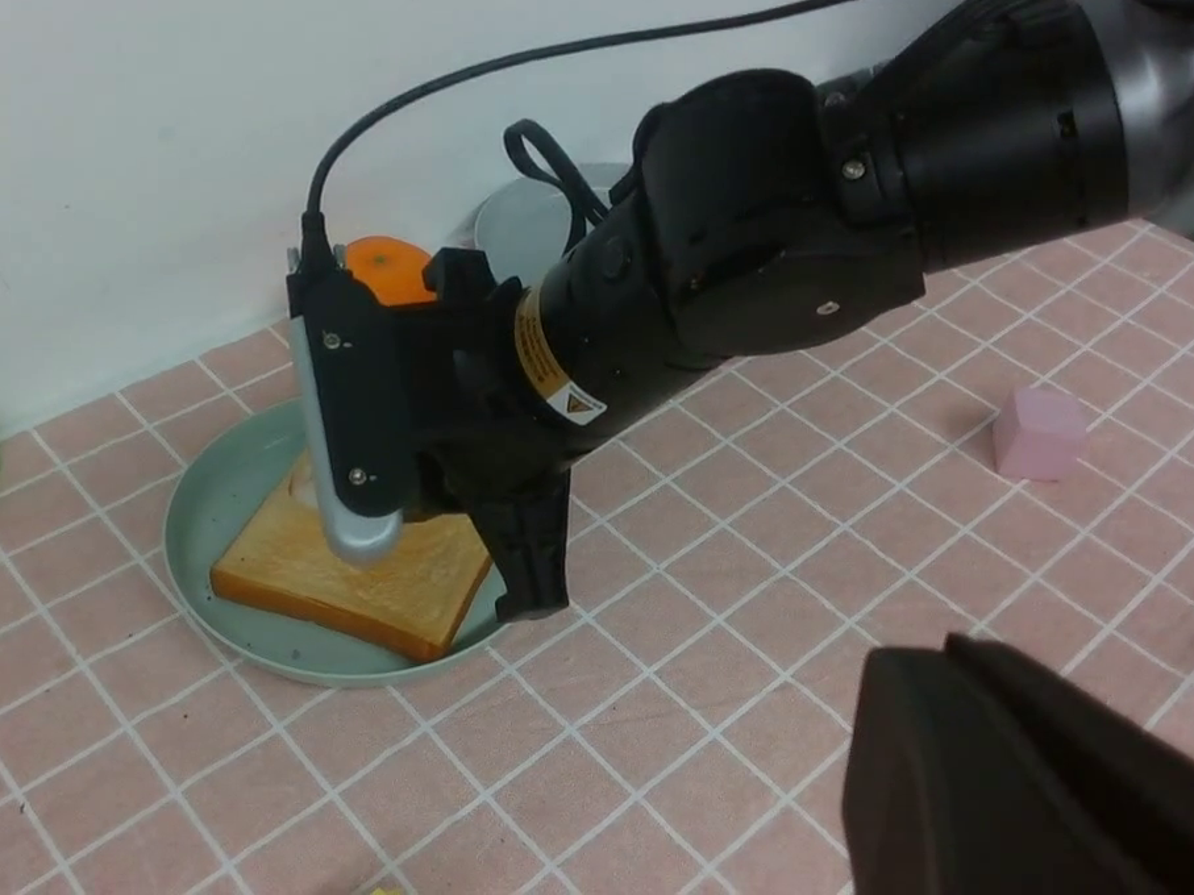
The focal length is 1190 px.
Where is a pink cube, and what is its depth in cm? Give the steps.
Position in the image: (1038, 425)
Edge pixels: (1039, 388), (1039, 479)
Apparent size = 479 − 388 = 91 px
Physical size ≈ 4.8 cm
Distance from the camera = focal length × physical size / apparent size = 1190 × 4.8 / 91 = 62.8 cm
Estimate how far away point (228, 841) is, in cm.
46.8
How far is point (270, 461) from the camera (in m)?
0.616
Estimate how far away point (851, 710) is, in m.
0.526
